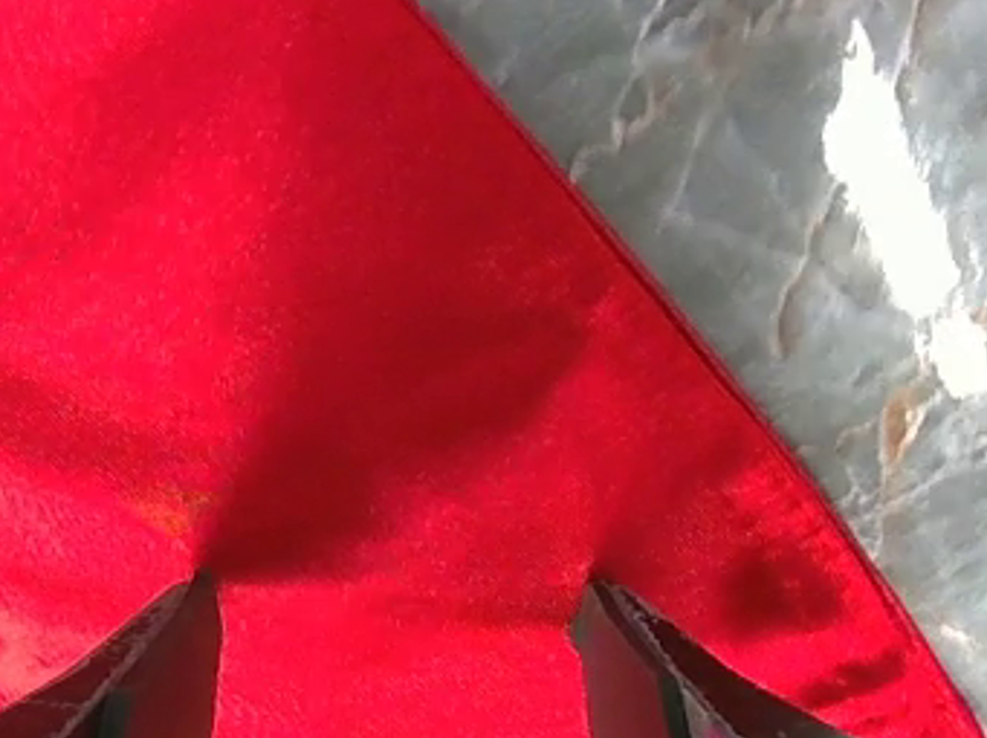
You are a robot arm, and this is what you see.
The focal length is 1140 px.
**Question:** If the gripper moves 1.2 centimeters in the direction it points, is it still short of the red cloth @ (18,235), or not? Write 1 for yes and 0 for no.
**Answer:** 1

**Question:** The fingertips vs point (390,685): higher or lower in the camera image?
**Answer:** The fingertips are higher in the camera image.

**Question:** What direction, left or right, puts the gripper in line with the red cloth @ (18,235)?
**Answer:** Left, that's it.

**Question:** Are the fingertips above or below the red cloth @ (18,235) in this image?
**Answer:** The fingertips appear below the red cloth @ (18,235) in the image.

